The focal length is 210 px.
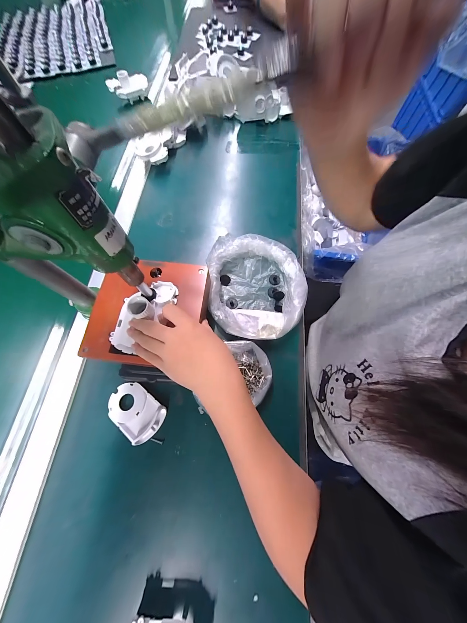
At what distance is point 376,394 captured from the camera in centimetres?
19.7

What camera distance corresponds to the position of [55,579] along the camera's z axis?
250mm

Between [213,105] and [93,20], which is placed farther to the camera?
[93,20]

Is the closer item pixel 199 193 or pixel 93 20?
pixel 199 193

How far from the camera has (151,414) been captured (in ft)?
0.985

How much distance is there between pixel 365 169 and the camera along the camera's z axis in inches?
10.05

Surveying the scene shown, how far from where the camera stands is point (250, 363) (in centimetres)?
31.7

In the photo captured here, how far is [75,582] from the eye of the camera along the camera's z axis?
248 mm

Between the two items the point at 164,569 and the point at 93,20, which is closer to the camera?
the point at 164,569

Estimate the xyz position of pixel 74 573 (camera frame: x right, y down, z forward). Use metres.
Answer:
(-0.190, 0.313, 0.251)

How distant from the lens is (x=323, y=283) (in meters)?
0.648

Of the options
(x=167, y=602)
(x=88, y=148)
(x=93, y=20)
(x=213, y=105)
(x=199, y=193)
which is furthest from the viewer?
(x=93, y=20)

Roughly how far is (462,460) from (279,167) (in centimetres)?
56.3

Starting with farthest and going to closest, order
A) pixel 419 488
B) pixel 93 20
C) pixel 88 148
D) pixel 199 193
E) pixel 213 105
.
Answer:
1. pixel 93 20
2. pixel 213 105
3. pixel 199 193
4. pixel 88 148
5. pixel 419 488

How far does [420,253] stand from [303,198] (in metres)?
0.498

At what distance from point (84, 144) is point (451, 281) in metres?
0.335

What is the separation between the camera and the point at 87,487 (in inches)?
11.19

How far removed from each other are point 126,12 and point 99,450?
1494mm

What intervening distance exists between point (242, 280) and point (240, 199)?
19.9cm

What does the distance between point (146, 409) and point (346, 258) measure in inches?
22.99

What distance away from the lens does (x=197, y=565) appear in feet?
0.848

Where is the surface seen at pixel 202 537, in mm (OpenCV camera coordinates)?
(-39, 284, 264)

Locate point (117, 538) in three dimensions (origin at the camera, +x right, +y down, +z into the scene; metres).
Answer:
(-0.144, 0.282, 0.261)
